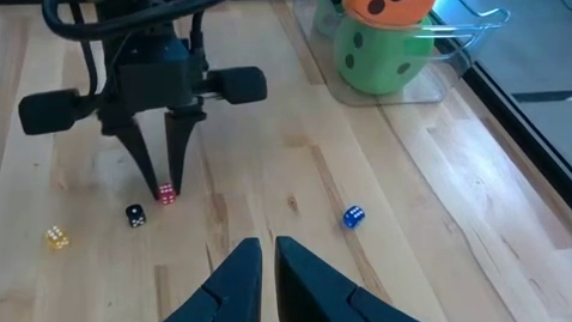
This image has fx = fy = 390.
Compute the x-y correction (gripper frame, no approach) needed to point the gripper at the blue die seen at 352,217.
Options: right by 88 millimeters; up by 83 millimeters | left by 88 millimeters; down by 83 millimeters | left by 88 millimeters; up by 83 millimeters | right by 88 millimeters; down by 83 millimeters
right by 88 millimeters; down by 83 millimeters
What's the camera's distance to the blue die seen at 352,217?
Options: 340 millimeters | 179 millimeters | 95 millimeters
340 millimeters
